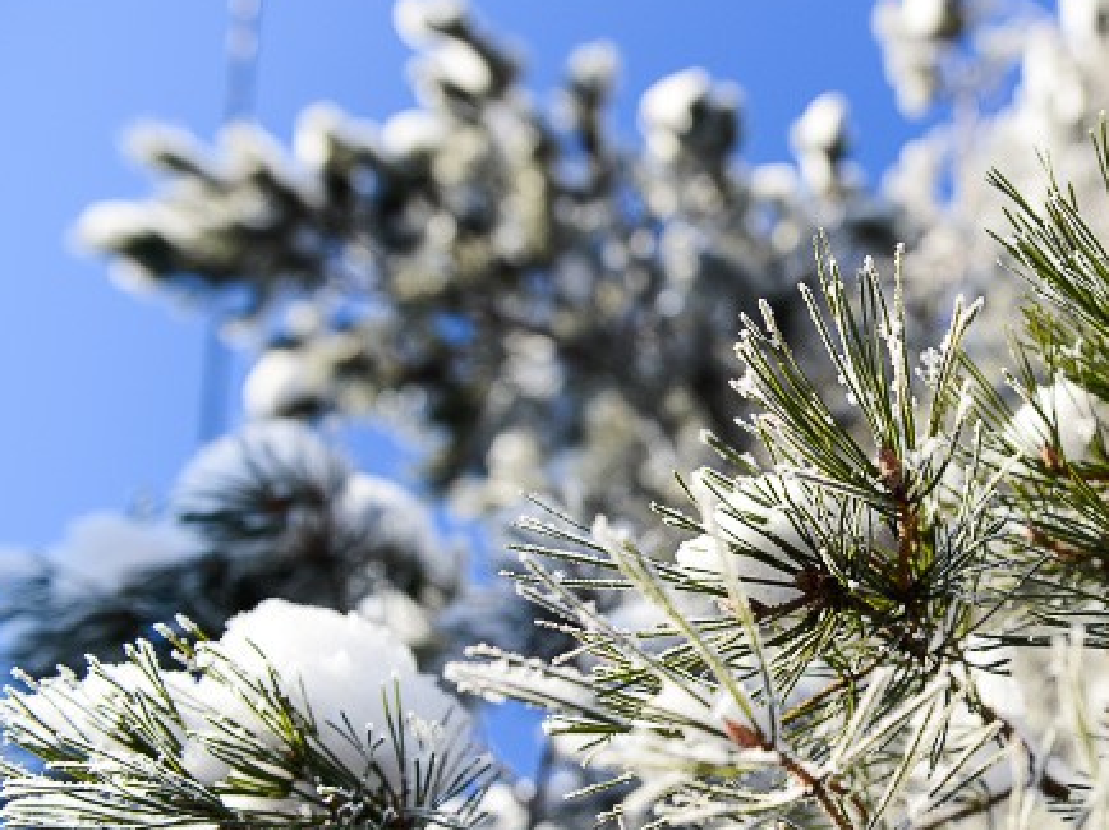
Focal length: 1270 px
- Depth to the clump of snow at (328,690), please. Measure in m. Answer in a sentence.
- The range from the camera to the clump of snow at (328,690) is 0.371 meters.
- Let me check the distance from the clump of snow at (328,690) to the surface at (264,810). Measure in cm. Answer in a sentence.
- The direct distance between the clump of snow at (328,690) and the surface at (264,810) works out to 3.8 centimeters.
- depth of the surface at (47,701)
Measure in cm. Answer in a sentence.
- The camera is separated from the surface at (47,701) by 33.9 centimeters.
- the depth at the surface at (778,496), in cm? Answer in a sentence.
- The camera sees the surface at (778,496) at a depth of 33.3 centimeters.
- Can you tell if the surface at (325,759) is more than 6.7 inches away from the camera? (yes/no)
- Yes.
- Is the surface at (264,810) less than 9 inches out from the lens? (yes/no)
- No.
